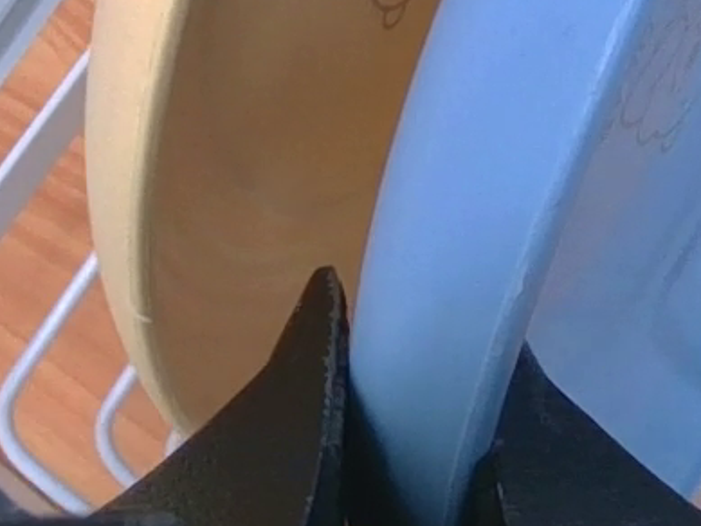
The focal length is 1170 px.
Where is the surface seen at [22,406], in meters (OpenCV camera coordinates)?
(-0.087, 0.038, 0.323)

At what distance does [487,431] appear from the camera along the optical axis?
93mm

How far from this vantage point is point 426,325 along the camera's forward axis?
9.7cm

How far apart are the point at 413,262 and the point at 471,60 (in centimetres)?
1.7

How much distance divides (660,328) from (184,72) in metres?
0.107

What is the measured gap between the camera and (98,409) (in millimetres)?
317

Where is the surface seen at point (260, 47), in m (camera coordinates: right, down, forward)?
(-0.013, -0.031, 0.166)

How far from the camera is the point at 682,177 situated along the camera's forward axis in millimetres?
203

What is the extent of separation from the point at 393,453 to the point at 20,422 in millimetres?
240

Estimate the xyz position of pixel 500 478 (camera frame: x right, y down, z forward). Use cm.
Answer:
(1.1, 1.5, 8.6)

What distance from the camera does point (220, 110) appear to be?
6.47 inches

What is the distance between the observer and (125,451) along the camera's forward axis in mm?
312

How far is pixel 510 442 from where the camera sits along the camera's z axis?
93 millimetres

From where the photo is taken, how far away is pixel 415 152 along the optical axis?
98 mm

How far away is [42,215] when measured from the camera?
337 mm
